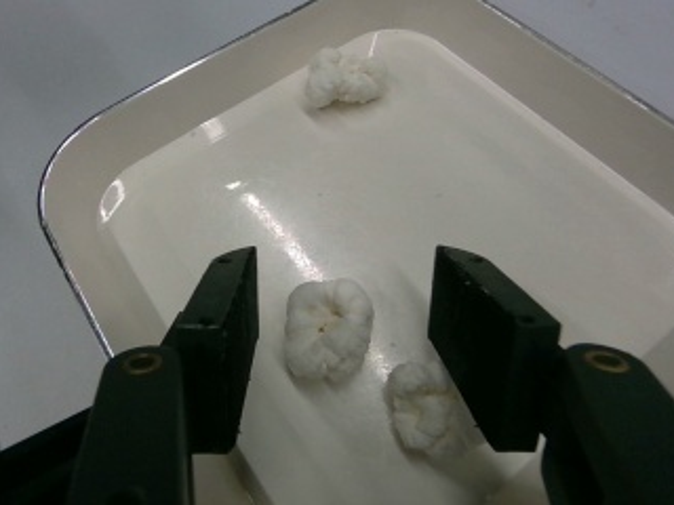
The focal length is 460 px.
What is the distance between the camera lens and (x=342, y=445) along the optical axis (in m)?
0.104

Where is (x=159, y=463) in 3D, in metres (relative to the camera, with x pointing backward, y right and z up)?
(-0.047, -0.019, -0.022)

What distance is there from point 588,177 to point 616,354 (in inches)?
3.37

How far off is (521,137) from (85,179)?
13.2 cm

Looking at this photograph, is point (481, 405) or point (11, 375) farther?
point (11, 375)

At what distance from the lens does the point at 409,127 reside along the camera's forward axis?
0.147m

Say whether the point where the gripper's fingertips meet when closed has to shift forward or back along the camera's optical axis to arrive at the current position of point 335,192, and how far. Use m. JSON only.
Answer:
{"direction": "forward", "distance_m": 0.024}

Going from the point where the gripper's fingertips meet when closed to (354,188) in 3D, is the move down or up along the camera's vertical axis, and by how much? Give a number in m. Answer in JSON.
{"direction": "up", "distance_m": 0.028}

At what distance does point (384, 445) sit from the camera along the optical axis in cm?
10.4

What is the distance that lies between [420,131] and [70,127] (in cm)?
12.0

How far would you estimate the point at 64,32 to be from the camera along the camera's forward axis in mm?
177

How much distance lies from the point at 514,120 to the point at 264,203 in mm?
83

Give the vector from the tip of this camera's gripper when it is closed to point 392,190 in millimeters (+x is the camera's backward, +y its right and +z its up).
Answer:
(-24, 15, 27)

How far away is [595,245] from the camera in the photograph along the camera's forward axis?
127 mm

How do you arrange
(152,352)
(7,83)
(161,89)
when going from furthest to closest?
(7,83), (161,89), (152,352)

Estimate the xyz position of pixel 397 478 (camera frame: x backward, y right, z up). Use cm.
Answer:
(-10.1, 1.3, -5.0)

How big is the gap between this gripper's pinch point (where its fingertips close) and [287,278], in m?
0.018

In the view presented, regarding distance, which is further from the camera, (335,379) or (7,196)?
(7,196)

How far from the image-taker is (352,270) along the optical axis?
4.89 inches

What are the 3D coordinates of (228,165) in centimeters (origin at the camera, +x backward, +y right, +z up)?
(-14.2, -3.4, 2.7)

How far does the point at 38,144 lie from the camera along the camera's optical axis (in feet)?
0.491

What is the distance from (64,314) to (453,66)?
146 millimetres

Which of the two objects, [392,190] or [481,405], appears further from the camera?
[392,190]

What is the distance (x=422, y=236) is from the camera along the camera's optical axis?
12.9 centimetres

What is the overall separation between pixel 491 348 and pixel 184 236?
0.299 ft

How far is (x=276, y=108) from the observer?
0.501 feet

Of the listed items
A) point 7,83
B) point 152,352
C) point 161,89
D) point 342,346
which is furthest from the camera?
point 7,83
